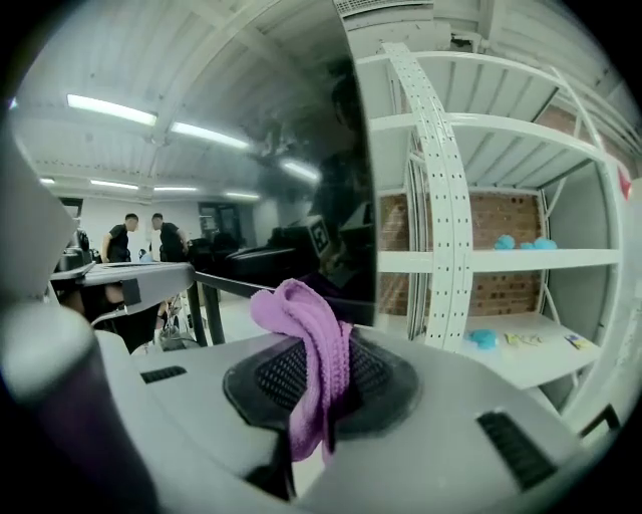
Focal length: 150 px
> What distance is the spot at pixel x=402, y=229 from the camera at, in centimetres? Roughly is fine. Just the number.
97
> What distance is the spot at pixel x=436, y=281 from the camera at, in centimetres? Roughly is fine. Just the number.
34
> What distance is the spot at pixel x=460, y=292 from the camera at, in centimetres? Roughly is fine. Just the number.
32
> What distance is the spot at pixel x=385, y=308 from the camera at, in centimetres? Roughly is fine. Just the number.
102
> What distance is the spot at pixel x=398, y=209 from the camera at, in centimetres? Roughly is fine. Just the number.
97
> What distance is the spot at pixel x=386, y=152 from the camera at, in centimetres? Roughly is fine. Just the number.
51
